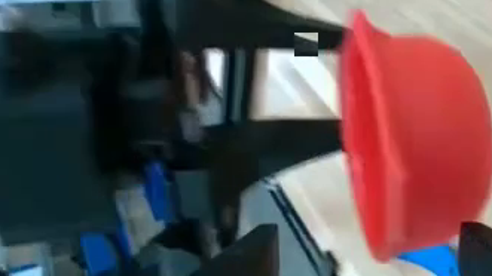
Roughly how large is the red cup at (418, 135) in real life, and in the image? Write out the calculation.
Real size ≈ 5.2 cm
Endpoints: (397, 36), (441, 242)
Size in pixels = √((441 − 397)² + (242 − 36)²) = 211 px
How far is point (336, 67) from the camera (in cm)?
48.6
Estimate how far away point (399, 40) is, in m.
0.118
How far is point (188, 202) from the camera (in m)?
0.194
